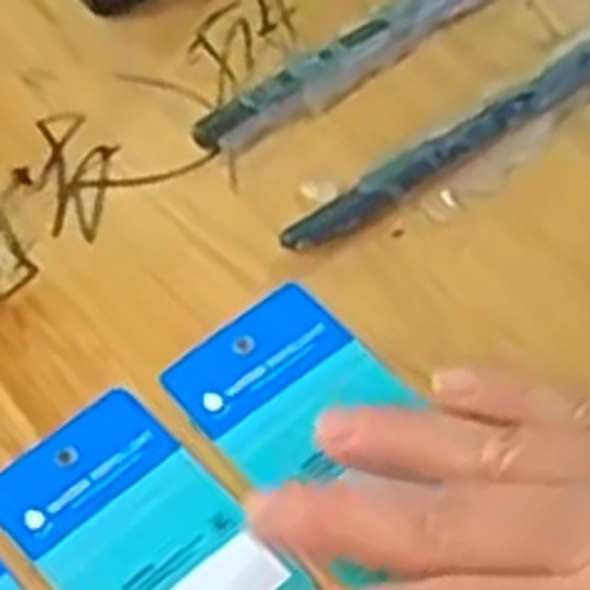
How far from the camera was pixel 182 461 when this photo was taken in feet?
1.15

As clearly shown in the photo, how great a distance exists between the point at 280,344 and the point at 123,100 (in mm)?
102

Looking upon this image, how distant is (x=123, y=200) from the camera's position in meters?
0.40

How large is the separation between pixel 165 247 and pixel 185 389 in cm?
4.8

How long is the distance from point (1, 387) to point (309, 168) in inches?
4.22

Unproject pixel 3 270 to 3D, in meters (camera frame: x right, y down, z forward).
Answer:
(-0.081, -0.007, 0.390)

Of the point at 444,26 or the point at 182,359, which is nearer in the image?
the point at 182,359

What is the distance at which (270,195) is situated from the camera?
1.310ft

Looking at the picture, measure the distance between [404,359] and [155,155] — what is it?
0.330ft

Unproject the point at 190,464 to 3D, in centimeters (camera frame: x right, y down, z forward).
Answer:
(-2.6, 4.3, 34.9)

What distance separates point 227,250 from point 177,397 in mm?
48

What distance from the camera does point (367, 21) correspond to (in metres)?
0.43

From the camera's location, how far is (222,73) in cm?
42.6

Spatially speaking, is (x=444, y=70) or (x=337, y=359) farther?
(x=444, y=70)

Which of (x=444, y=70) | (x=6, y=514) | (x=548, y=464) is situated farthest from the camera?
(x=444, y=70)

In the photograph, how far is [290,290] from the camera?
0.38 m

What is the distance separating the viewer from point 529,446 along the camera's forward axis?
12.39 inches

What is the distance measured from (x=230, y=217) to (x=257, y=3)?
0.08 meters

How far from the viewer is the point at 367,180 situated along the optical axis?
390 mm

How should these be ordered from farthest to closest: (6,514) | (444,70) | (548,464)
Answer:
(444,70), (6,514), (548,464)

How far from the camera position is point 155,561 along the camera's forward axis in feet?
1.10

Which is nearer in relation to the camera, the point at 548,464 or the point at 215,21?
the point at 548,464

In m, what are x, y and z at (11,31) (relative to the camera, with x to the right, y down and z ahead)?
(-0.088, -0.082, 0.443)
